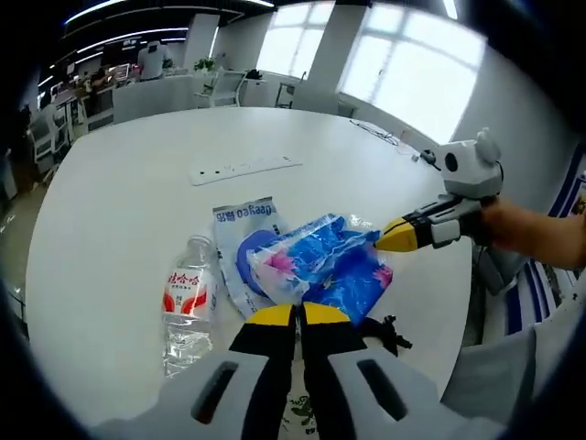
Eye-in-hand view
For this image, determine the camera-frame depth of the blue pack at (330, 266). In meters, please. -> approx. 0.157 m
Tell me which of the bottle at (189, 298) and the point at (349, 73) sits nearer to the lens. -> the bottle at (189, 298)
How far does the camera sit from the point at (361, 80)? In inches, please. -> approx. 81.7 in
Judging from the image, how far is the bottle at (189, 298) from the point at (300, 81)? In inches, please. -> approx. 137.1 in
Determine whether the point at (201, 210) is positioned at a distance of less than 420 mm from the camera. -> yes
